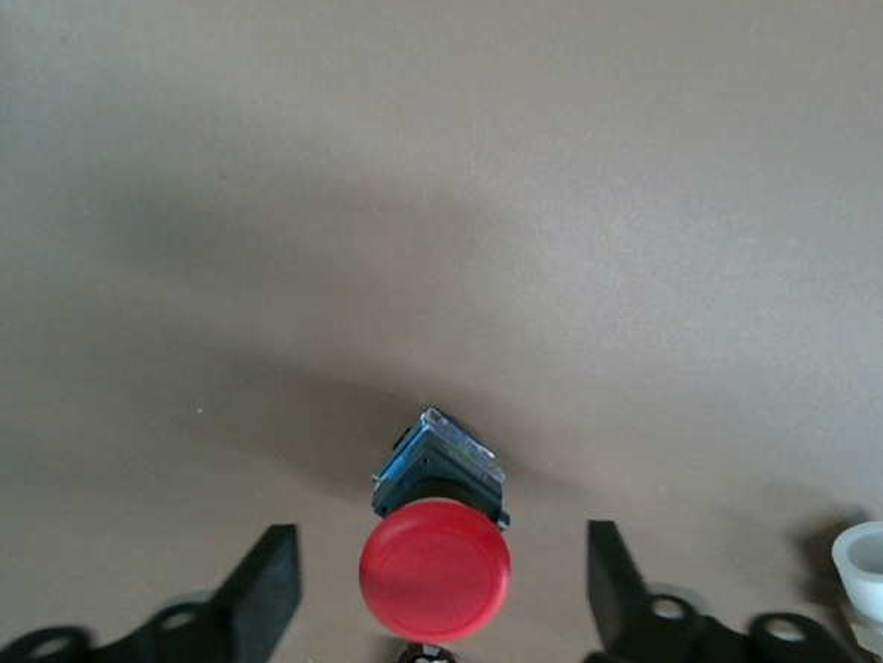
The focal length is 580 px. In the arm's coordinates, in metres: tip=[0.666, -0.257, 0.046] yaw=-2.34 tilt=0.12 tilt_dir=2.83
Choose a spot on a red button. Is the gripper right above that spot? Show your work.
Red button: at (435, 569)
Where the gripper would land: (444, 543)
Error right in the picture ≈ -0.001 m
Error up in the picture ≈ 0.007 m (as if seen from straight overhead; perspective puts the point's pixel below the landing spot)
Picture right, in the arm's axes = (cos(yaw), sin(yaw)) = (cos(-2.34), sin(-2.34)) = (-0.696, -0.718)
Picture up, in the arm's axes = (-sin(yaw), cos(yaw)) = (0.718, -0.696)
Move = error right × picture right + error up × picture up = -0.001 × (-0.696, -0.718) + 0.007 × (0.718, -0.696) = (0.006, -0.004) m
New position = tip + move = (0.666, -0.257) + (0.006, -0.004) = (0.672, -0.261) m
Distance to move = √(0.006² + (-0.004)²) = 0.007 m
Lined up (within 0.02 m)? 0.007 < 0.02, so yes
